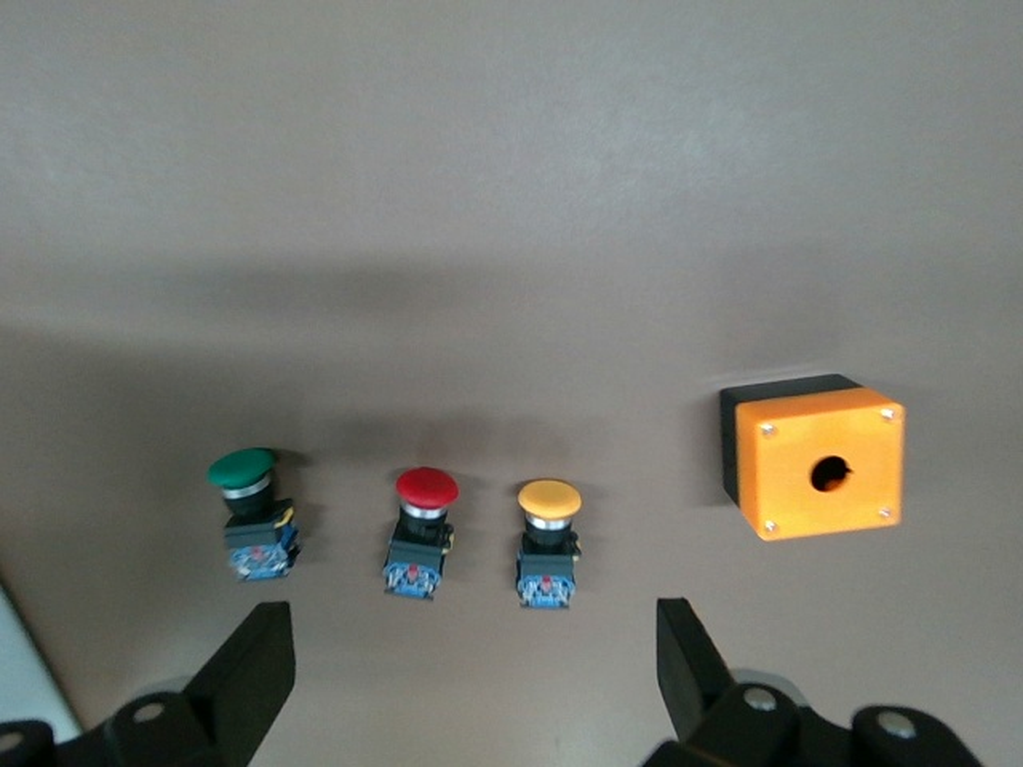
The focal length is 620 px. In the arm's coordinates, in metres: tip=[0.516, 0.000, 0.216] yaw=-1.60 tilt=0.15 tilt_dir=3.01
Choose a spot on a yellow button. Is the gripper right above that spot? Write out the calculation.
Yellow button: at (549, 499)
Where the gripper would land: (498, 388)
Gap right in the image ≈ 0.030 m
Gap up in the image ≈ -0.065 m
Image right, in the arm's axes = (cos(yaw), sin(yaw)) = (cos(-1.60), sin(-1.60)) = (-0.029, -1.000)
Image up, in the arm's axes = (-sin(yaw), cos(yaw)) = (1.000, -0.029)
Move = gap right * image right + gap up * image up = 0.030 * (-0.029, -1.000) + (-0.065) * (1.000, -0.029) = (-0.066, -0.028) m
New position = tip + move = (0.516, 0.000) + (-0.066, -0.028) = (0.450, -0.028) m
Distance to move = sqrt((-0.066)^2 + (-0.028)^2) = 0.072 m
Lined up (within 0.02 m)? 0.072 >= 0.02, so no
